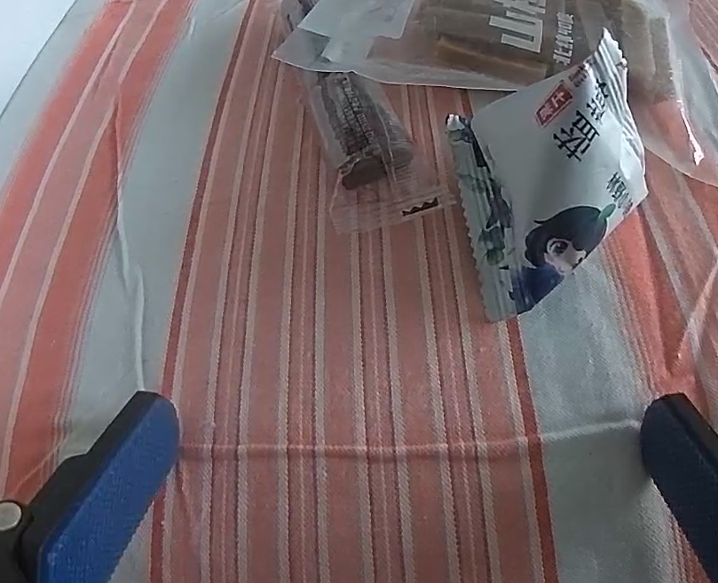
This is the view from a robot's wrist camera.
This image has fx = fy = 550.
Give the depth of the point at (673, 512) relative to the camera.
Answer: 8.9 cm
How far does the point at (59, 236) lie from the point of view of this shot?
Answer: 15.2 cm
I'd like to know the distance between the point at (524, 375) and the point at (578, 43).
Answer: 10.9 cm
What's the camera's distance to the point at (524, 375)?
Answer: 12.0 cm
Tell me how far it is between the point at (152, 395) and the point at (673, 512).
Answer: 10.9 cm
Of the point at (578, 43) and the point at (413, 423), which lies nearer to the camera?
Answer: The point at (413, 423)
